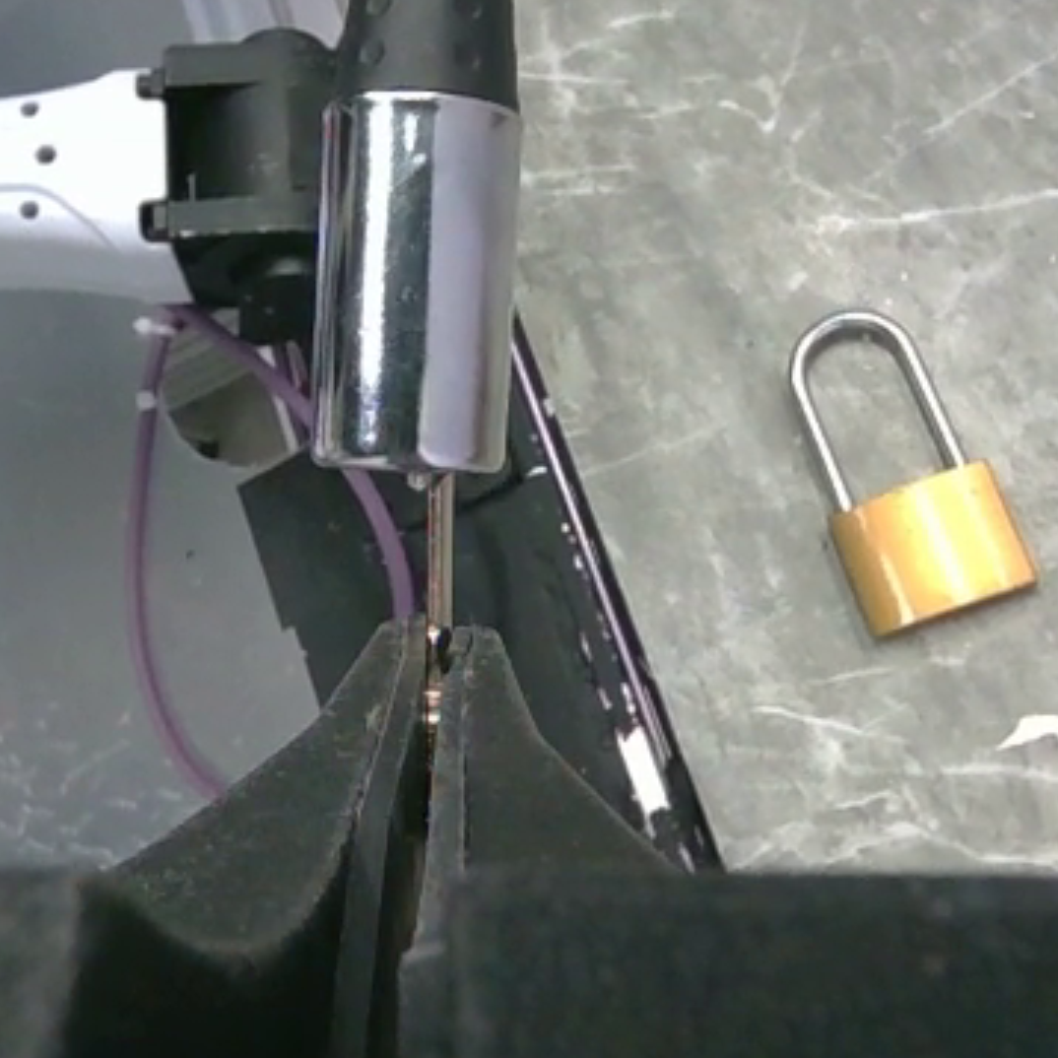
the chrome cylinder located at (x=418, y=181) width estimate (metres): 0.020
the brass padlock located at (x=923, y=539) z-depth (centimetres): 43.0
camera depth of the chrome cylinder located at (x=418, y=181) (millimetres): 130
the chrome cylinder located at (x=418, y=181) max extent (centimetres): 3.8
